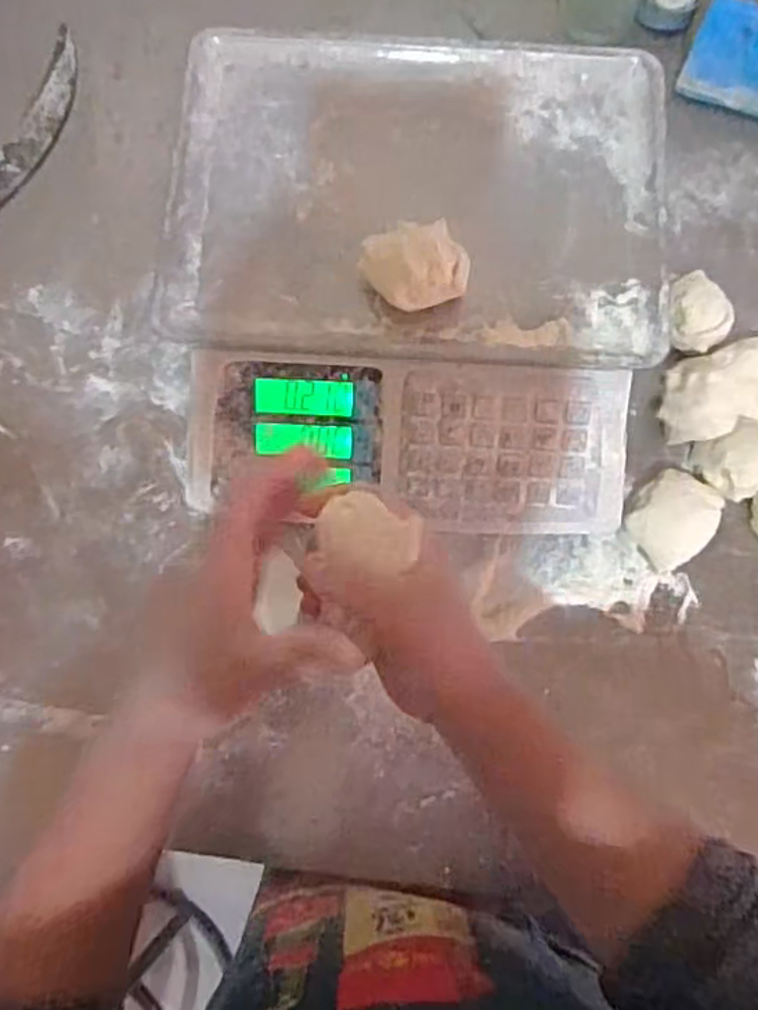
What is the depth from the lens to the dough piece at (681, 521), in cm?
59.6
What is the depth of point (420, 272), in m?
0.506
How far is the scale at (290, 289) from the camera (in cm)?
58.4
